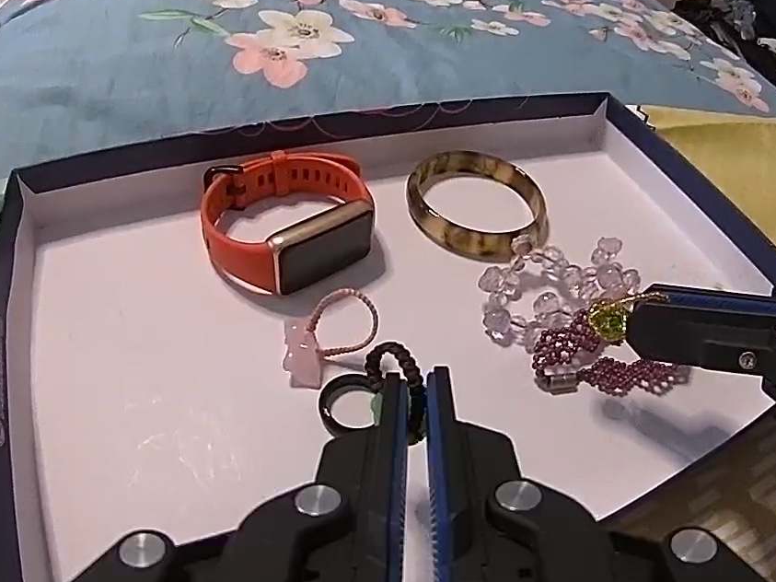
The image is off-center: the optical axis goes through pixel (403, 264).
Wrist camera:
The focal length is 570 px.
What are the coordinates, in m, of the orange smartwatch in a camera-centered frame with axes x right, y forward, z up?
(-0.043, 0.185, 0.003)
